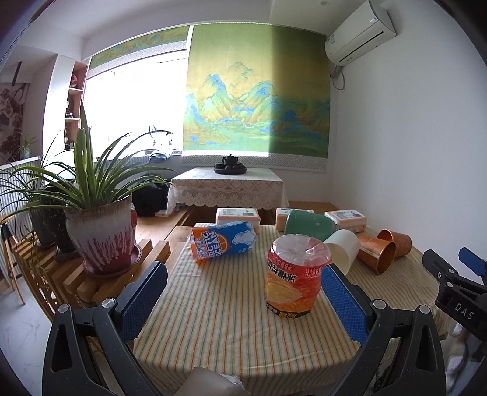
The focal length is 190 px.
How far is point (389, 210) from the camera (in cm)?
97.6
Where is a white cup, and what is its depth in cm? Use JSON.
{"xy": [342, 248], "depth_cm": 27.8}
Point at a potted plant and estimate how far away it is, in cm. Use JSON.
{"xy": [101, 238], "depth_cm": 24.6}
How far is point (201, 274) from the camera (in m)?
0.314
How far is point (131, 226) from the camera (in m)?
0.309
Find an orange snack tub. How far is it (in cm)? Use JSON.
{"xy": [293, 275], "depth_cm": 20.1}
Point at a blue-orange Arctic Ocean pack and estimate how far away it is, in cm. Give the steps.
Pixel: (223, 240)
Endpoints: (220, 225), (226, 254)
Apparent span = √((226 - 220)² + (254 - 225)²) = 30 px
Actual span ≈ 5.8 cm
Depth = focal length × actual span / apparent span = 190 × 5.8 / 30 = 36.7 cm
